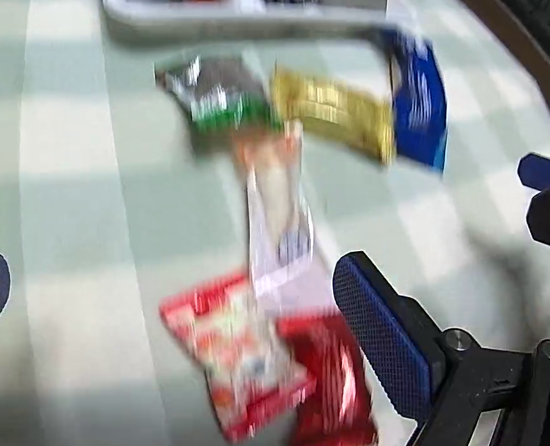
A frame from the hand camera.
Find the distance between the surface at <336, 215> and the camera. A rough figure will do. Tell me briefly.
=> It's roughly 9 in from the lens.
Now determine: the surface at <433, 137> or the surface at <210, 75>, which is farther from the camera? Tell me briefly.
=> The surface at <433, 137> is the farther one.
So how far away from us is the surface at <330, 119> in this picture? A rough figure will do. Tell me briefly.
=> About 10 in from the camera.
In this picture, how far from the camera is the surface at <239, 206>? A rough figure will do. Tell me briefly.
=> Roughly 8 in from the viewpoint.
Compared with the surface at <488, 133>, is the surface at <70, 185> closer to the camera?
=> yes
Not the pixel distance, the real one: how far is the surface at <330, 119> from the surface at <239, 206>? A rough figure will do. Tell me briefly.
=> 3 in
